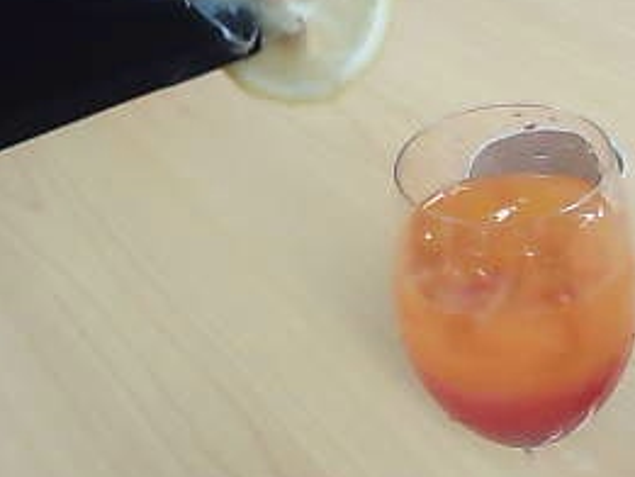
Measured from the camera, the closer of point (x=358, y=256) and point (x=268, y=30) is point (x=268, y=30).
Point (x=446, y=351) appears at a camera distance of 12.6 inches.
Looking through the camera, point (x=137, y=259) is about 25.9 inches away.
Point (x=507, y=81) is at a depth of 29.4 inches.
